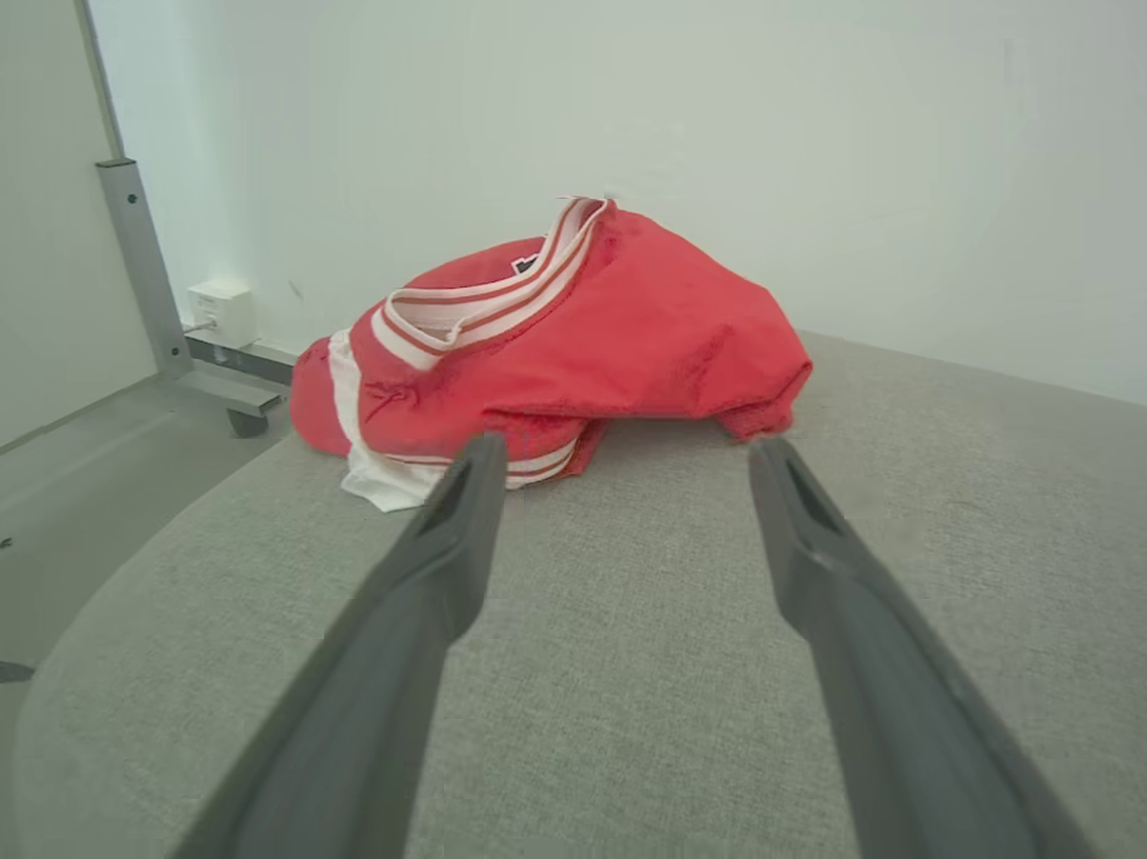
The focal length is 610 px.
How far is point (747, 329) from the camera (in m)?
0.34
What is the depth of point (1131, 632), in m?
0.25
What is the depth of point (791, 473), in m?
0.10
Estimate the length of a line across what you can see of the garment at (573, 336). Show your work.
Real span ~ 29.7 cm
Opposite edges: (291, 396), (771, 295)
Span in pixels = sqrt((771 - 291)**2 + (396 - 295)**2) = 491 px
